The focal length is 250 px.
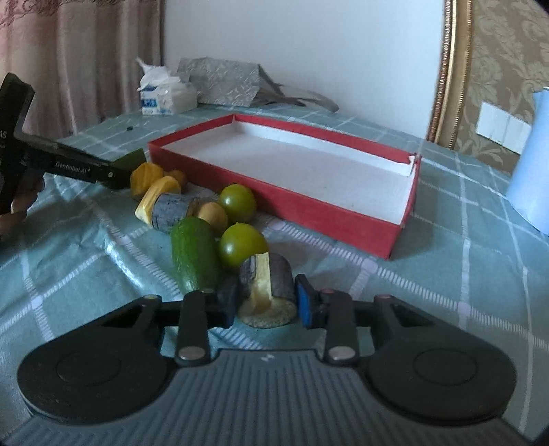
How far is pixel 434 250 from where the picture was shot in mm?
205

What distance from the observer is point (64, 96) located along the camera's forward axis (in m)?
0.767

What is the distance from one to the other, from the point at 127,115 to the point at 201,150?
43.8 centimetres

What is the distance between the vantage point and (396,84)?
621mm

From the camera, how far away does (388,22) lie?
0.527m

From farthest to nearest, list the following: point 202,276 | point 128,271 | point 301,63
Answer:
1. point 301,63
2. point 128,271
3. point 202,276

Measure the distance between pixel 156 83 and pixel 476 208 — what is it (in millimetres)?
732

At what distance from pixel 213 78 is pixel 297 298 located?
0.663 metres

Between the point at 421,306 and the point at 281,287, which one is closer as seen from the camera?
the point at 281,287

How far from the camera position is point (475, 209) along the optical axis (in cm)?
27.1

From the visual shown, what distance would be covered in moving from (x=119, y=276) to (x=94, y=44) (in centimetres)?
121.5

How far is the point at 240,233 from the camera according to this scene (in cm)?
17.4

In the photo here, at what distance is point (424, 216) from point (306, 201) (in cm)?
15.5

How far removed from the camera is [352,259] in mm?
198

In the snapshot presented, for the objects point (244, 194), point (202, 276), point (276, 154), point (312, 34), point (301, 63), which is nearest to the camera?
point (202, 276)

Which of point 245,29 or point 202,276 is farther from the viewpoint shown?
point 245,29

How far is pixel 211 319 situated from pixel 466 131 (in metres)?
0.723

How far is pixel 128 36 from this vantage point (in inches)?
33.50

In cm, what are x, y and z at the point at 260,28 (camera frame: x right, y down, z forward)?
(-2.1, -70.3, 76.0)

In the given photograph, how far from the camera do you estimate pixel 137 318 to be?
3.01 inches

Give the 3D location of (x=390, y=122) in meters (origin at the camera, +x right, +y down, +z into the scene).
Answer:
(0.387, -0.295, 0.691)

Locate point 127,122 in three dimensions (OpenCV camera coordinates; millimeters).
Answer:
(-352, -242, 549)

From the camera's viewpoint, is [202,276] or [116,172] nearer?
[202,276]
